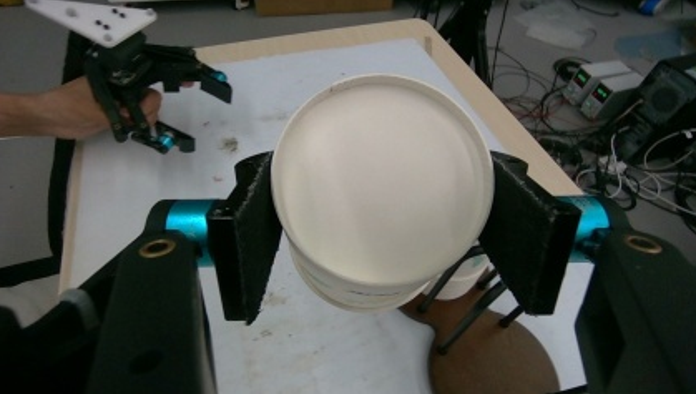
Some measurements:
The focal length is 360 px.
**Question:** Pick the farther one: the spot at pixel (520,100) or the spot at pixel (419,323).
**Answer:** The spot at pixel (520,100)

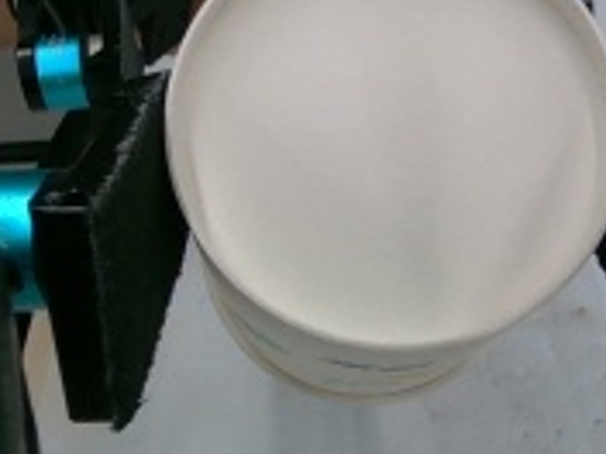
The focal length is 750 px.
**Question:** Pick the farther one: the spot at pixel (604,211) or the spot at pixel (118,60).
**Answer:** The spot at pixel (118,60)

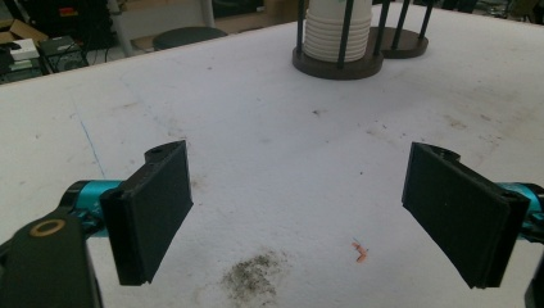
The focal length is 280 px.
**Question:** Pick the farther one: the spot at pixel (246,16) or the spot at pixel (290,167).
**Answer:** The spot at pixel (246,16)

